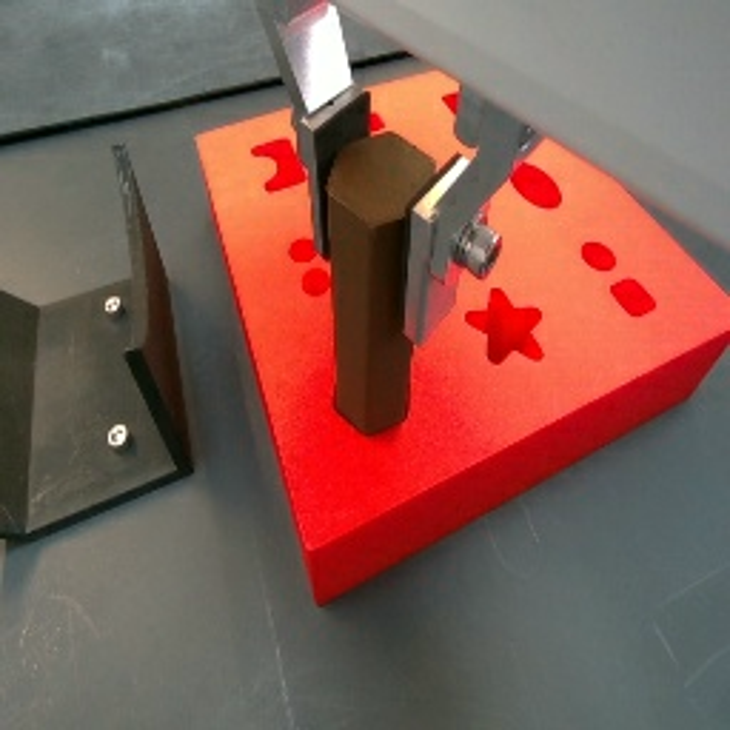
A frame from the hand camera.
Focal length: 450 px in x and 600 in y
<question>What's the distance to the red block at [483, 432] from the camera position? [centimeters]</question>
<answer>18.3</answer>
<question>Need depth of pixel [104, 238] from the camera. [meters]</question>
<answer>0.315</answer>
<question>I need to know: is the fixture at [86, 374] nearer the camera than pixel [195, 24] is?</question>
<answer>yes</answer>
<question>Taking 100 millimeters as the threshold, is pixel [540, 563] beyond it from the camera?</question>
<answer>yes</answer>
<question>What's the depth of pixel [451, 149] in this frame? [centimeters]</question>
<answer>28.2</answer>
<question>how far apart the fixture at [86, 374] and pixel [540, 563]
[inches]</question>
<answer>9.9</answer>
